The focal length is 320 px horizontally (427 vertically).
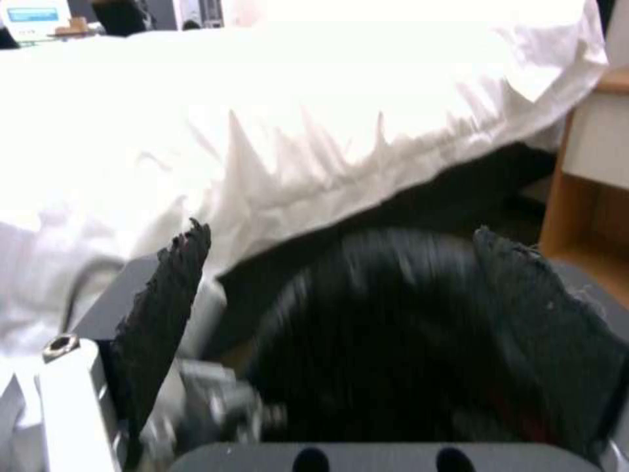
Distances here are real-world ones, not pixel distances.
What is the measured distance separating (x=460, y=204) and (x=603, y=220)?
22.86 inches

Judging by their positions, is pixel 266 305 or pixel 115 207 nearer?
pixel 115 207

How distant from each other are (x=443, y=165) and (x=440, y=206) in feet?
0.51

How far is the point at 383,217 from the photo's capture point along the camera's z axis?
669mm

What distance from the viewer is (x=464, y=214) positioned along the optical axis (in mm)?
827

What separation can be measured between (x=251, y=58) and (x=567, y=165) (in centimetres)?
80.8

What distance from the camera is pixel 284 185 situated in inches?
18.13

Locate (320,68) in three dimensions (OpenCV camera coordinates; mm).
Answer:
(9, -190, 477)

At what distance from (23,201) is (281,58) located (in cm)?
32.6

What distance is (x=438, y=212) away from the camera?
0.77 meters

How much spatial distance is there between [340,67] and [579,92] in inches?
22.67

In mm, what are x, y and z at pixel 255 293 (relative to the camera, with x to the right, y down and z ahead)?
(-103, 74, 560)

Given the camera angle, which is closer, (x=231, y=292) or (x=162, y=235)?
(x=162, y=235)

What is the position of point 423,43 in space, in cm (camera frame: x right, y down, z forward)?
(20.1, -26.8, 58.4)

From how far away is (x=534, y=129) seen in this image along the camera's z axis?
70.5cm

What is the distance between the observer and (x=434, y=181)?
0.71 metres

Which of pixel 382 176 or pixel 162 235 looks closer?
pixel 162 235

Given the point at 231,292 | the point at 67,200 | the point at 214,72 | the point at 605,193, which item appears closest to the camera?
the point at 67,200

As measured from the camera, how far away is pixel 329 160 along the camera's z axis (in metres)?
0.48

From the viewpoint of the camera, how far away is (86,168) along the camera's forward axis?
349 millimetres

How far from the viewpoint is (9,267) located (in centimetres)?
32.7

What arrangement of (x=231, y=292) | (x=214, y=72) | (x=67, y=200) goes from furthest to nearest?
(x=231, y=292) → (x=214, y=72) → (x=67, y=200)

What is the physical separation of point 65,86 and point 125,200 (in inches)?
4.21
